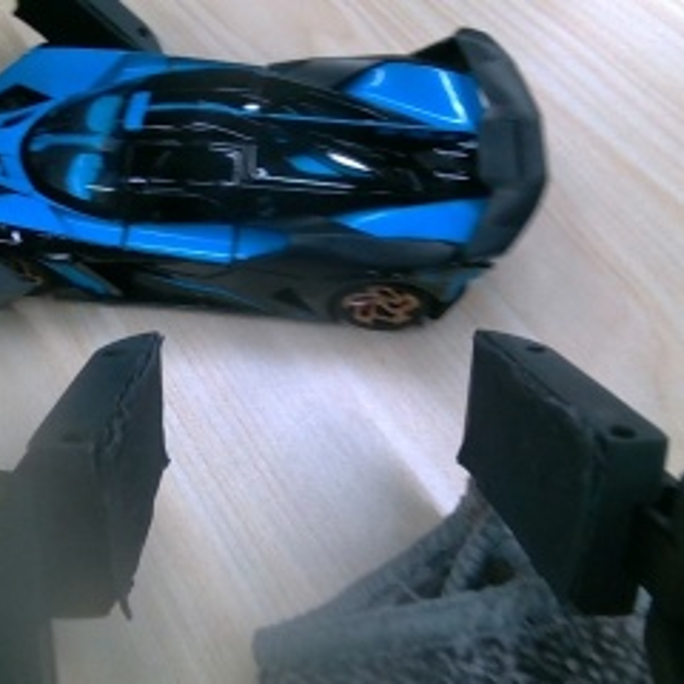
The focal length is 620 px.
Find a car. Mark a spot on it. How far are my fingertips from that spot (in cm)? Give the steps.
Where the fingertips would meet: pixel (310, 377), depth ≈ 11.2 cm
Car: pixel (309, 189), depth ≈ 13.7 cm
Forward = object depth - fingertip depth = 13.7 - 11.2 = 2.5 cm
Right of the fingertips ≈ 0.2 cm
Down from the fingertips ≈ -4.0 cm
Distance = √(forward² + right² + down²) = √(2.5² + 0.2² + (-4.0)²) = 4.7 cm
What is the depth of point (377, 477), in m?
0.134
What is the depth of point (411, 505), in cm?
13.1
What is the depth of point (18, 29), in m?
0.208
